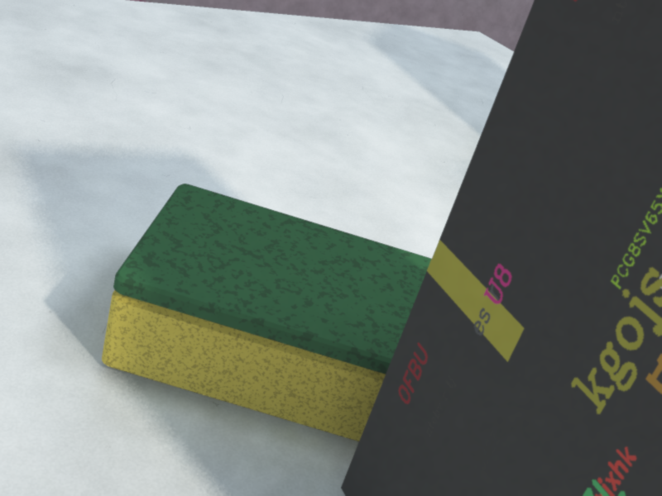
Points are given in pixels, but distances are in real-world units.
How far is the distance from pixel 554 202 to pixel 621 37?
0.033m

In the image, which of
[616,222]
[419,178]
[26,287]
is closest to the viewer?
[616,222]

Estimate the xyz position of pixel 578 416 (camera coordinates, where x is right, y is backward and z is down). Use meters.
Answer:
(0.047, -0.153, 0.032)

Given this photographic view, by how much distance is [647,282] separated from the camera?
139 mm

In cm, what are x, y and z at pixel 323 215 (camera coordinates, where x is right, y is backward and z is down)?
(-0.4, -37.0, -1.5)

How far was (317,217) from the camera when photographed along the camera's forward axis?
0.367 metres

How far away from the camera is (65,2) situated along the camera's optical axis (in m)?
0.523

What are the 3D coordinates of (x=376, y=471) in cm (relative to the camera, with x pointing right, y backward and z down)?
(1.2, -21.4, 5.9)

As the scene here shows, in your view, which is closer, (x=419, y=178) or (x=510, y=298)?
(x=510, y=298)

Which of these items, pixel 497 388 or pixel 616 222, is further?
pixel 497 388

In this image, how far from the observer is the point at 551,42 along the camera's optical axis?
0.157 metres

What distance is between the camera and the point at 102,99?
41.2 cm

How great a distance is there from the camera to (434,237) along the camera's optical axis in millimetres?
382

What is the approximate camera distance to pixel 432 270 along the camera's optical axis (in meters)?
0.192

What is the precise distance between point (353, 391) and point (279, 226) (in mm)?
69

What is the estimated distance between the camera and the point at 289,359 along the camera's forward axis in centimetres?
23.6

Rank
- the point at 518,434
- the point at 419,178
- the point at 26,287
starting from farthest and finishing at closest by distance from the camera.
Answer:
1. the point at 419,178
2. the point at 26,287
3. the point at 518,434

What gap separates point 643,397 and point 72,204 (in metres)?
0.243

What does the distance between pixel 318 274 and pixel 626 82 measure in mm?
136

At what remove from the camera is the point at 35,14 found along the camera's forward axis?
1.607ft

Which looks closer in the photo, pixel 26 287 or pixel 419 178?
pixel 26 287

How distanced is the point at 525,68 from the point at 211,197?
147mm

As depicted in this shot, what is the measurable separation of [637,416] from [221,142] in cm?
29.9
